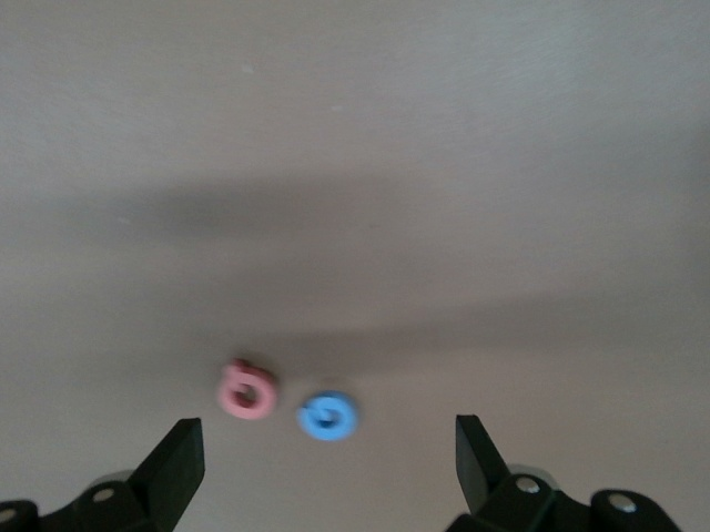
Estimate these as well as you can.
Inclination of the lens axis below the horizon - 74°
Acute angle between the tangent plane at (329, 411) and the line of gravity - 81°
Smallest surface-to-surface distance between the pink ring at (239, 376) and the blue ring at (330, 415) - 1.5 cm
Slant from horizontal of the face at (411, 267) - 0°
